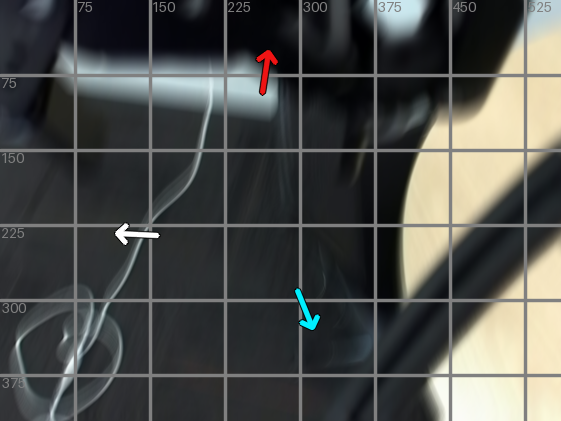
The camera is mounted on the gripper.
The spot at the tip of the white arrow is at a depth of 1.42 metres.
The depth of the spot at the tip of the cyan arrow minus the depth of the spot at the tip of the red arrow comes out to 1.14 metres.
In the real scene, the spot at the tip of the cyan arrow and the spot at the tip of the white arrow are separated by 0.70 metres, point to point.
